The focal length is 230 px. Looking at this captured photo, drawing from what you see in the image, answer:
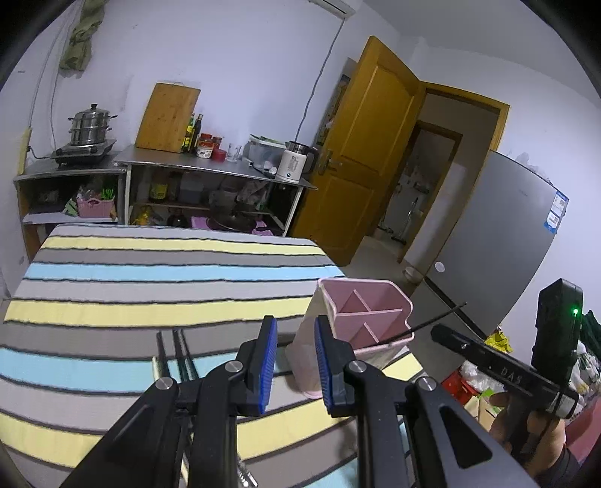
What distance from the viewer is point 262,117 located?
1396 mm

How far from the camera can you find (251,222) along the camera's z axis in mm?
1416

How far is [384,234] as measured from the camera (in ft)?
11.683

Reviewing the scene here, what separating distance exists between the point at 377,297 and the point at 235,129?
1.507 meters

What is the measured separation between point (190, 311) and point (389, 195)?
11.538ft

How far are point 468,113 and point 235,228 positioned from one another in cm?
314.2

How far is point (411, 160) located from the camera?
3172 mm

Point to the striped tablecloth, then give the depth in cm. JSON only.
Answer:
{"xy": [132, 292], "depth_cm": 31.2}

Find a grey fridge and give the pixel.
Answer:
[496,240]

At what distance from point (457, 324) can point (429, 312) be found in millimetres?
180

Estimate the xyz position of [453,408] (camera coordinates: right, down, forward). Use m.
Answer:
(0.049, 0.046, 0.049)

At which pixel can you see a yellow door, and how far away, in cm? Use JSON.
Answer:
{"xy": [368, 150], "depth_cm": 156.7}

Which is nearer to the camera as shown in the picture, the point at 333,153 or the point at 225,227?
the point at 225,227

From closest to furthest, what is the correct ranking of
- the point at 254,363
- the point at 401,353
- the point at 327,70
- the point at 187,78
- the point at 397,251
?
the point at 254,363
the point at 401,353
the point at 187,78
the point at 327,70
the point at 397,251

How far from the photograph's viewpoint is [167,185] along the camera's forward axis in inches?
49.35

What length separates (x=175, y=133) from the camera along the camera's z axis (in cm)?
112.2

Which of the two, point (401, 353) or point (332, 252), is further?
point (332, 252)

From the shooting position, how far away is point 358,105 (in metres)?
1.279

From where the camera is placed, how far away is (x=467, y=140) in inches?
79.09

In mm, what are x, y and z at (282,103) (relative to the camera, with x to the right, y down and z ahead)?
(-112, -1162, 1389)
